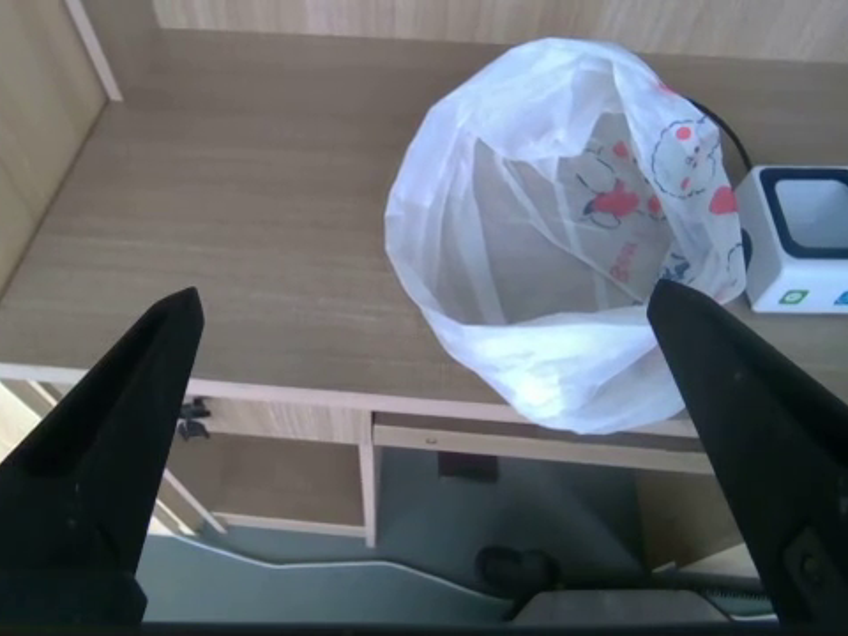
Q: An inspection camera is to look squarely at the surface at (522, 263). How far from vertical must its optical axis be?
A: 3 degrees
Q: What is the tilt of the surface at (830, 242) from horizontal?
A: 4 degrees
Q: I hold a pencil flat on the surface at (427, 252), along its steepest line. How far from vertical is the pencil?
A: 58 degrees
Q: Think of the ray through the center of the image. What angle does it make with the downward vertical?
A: 34 degrees
